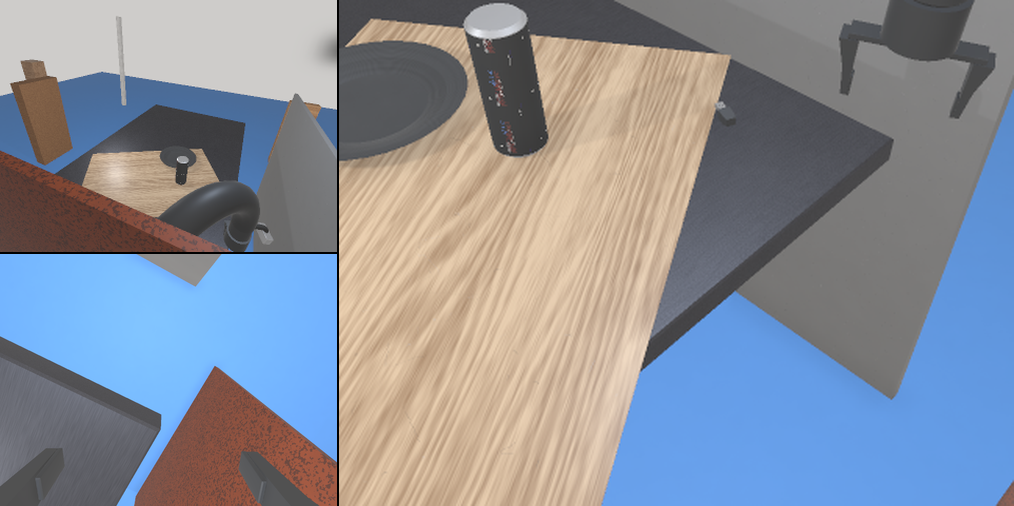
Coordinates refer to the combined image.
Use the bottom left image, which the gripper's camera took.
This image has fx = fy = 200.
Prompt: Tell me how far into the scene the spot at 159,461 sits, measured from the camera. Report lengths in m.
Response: 1.013 meters.

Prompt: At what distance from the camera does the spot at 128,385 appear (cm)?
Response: 93.9 centimeters.

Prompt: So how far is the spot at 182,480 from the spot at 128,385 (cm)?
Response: 47.0 centimeters.

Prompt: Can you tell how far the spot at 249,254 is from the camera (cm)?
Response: 80.6 centimeters.

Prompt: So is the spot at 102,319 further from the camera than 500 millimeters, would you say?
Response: Yes.

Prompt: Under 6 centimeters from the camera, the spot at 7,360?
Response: No.

